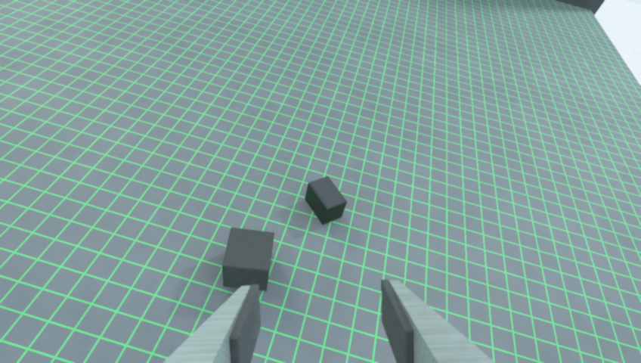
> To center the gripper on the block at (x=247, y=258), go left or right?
Left.
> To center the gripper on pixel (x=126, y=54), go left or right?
Left.
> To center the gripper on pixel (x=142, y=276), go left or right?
Left.
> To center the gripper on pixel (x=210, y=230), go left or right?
Left.
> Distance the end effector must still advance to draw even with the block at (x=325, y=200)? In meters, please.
Approx. 0.159 m.
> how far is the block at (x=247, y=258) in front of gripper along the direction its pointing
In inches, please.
Approx. 4.2 in.
